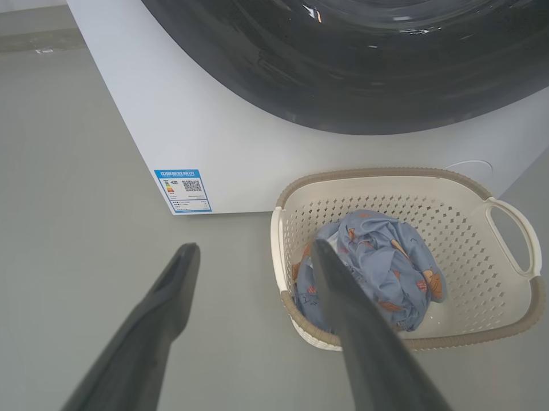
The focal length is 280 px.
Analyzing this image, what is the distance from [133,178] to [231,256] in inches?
10.50

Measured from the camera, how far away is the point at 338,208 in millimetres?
424

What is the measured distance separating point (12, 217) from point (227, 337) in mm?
468

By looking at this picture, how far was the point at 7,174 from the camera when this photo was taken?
1.818 feet

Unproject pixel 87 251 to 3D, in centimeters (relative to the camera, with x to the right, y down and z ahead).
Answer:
(-31.0, 7.7, 45.4)

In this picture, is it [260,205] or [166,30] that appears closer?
[166,30]

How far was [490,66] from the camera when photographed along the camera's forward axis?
252 mm

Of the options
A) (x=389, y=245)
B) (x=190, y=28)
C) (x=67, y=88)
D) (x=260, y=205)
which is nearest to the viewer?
(x=190, y=28)

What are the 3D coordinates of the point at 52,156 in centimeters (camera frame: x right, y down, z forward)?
(-48.6, -10.8, 58.6)

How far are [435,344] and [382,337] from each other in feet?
0.797

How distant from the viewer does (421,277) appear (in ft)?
1.153

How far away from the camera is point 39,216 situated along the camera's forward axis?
495 mm

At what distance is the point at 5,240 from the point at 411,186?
2.215ft

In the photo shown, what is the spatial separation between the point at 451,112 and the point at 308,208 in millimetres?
206

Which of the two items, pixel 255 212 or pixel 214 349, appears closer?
pixel 214 349

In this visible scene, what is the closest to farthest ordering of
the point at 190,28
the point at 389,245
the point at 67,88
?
the point at 190,28
the point at 389,245
the point at 67,88

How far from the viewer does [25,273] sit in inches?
16.98

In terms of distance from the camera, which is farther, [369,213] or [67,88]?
[67,88]

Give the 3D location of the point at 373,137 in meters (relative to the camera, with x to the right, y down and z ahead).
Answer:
(0.124, -0.085, 0.356)

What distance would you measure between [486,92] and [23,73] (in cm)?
114.4

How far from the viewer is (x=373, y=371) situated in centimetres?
6.3

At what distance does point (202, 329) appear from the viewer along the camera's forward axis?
0.388 meters

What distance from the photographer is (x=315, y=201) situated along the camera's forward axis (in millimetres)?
406
